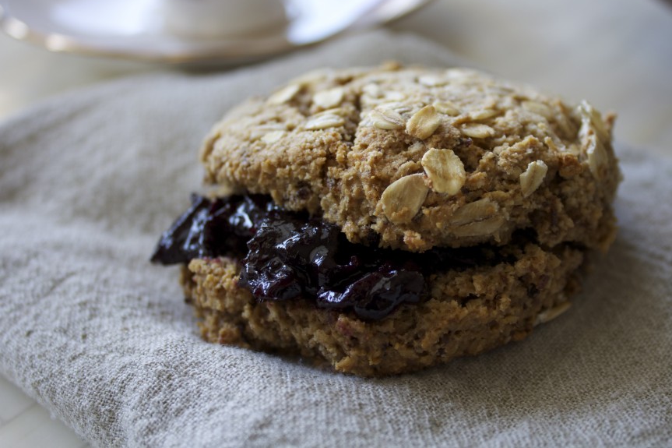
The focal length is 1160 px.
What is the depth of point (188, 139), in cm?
25.2
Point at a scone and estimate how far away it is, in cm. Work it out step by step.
Pixel: (395, 216)
Endpoints: (156, 255), (618, 181)
Span in pixels = √((618 − 156)² + (255 − 181)²) = 468 px
Physical span ≈ 7.9 cm
Distance from the camera = focal length × physical span ÷ span in pixels = 1160 × 7.9 ÷ 468 = 19.6 cm
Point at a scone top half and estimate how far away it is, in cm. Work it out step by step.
Pixel: (424, 159)
Endpoints: (207, 137), (619, 178)
Span in pixels = √((619 − 207)² + (178 − 137)²) = 414 px
Physical span ≈ 7.1 cm
Distance from the camera = focal length × physical span ÷ span in pixels = 1160 × 7.1 ÷ 414 = 19.9 cm
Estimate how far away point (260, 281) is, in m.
0.192
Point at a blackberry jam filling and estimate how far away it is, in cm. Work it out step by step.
Pixel: (306, 256)
Endpoints: (167, 230), (504, 259)
Span in pixels = √((504 − 167)² + (259 − 230)²) = 338 px
Physical span ≈ 5.6 cm
Distance from the camera = focal length × physical span ÷ span in pixels = 1160 × 5.6 ÷ 338 = 19.2 cm
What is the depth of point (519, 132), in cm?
20.1
